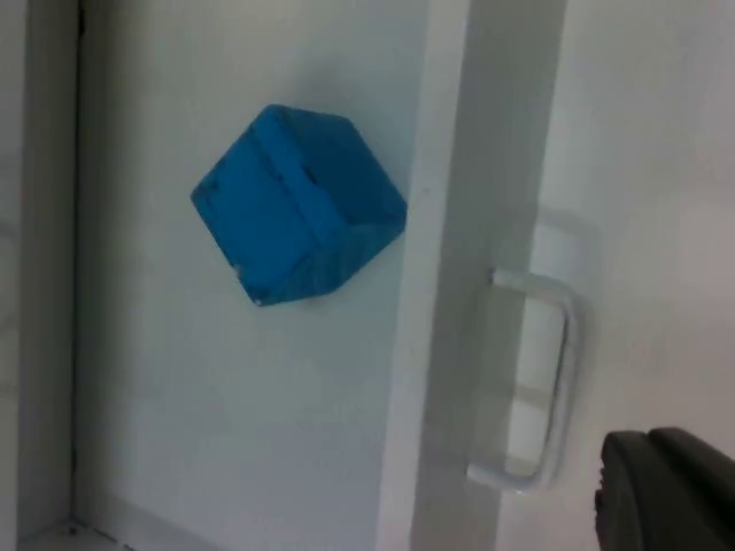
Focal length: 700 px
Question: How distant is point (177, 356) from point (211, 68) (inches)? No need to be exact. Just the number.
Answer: 5

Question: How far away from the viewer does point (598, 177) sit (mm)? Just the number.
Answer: 236

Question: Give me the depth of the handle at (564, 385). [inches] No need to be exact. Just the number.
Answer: 10

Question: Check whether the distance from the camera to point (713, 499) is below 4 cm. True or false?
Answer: false

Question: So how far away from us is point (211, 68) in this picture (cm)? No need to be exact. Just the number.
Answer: 32

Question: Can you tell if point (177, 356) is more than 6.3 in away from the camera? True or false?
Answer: true

